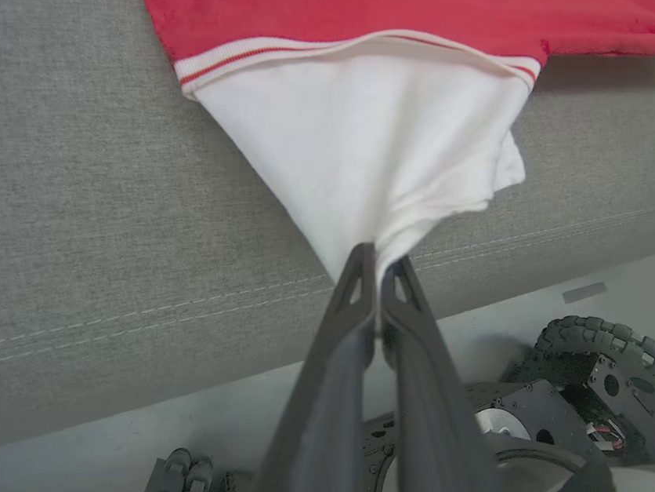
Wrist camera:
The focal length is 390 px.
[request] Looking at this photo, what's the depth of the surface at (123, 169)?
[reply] About 16.2 centimeters from the camera.
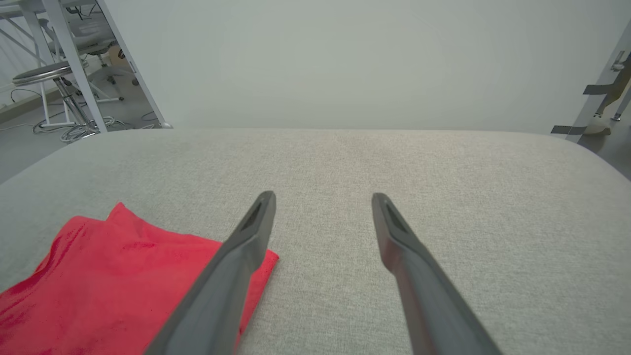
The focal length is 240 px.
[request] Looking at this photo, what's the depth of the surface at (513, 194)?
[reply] About 27.9 centimeters from the camera.
